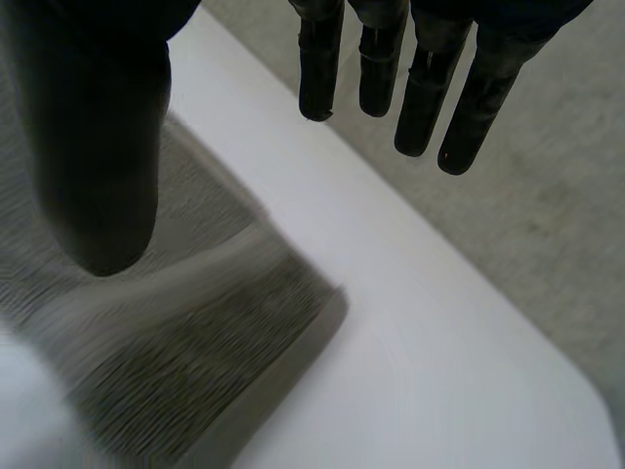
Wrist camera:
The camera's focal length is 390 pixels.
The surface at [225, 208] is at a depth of 14.5 in.
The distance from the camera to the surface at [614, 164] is 19.8 in.
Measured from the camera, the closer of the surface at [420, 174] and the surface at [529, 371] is the surface at [529, 371].
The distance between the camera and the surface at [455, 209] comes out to 24.3 in.
